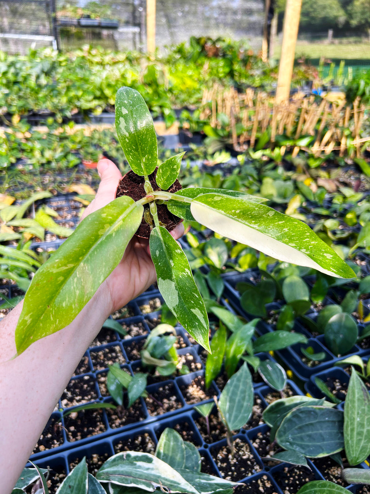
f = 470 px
The real-world width of the small nursery pot at (139, 192) is close to 6.8 centimetres.
In the depth comparison of the green leaf at (267, 233) and the small nursery pot at (139, 192), the closer one is the green leaf.
distance from the small nursery pot at (139, 192) to the green leaf at (267, 233) is roughly 16.5 centimetres
The maximum extent of the green leaf at (267, 233) is roughly 13.0 centimetres.
